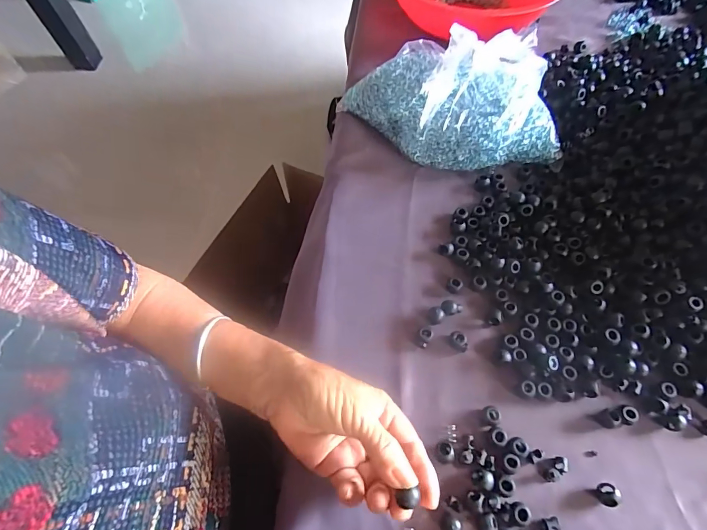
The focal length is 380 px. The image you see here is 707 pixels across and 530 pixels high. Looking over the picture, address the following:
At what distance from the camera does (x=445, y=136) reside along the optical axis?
40.4cm

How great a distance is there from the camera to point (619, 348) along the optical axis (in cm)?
31.0

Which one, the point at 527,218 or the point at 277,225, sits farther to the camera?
the point at 277,225

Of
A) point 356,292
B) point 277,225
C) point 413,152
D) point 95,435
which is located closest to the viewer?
point 95,435

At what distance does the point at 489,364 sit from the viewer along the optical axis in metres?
0.327

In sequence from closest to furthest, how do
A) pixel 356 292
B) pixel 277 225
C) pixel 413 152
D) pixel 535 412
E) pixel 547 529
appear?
pixel 547 529 → pixel 535 412 → pixel 356 292 → pixel 413 152 → pixel 277 225

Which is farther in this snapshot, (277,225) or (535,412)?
(277,225)

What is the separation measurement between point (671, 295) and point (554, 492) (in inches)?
7.57

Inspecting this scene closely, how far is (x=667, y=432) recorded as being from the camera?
29.3cm

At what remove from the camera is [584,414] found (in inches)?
12.00

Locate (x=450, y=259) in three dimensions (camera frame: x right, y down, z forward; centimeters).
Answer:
(9.7, -0.6, 37.6)

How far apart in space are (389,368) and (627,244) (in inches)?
9.82

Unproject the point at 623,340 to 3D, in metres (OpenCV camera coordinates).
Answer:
(0.229, 0.064, 0.314)

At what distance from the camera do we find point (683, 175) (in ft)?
1.099

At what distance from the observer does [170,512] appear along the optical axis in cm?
25.8

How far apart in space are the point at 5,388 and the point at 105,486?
7.3 centimetres

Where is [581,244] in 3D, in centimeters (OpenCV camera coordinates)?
(21.7, -1.9, 35.6)

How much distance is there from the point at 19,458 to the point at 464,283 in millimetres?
328

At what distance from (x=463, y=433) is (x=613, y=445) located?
11.8cm

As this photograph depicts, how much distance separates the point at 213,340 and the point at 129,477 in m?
0.100

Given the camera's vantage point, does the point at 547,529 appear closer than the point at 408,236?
Yes

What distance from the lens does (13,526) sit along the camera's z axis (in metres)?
0.173

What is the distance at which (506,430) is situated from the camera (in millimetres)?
298
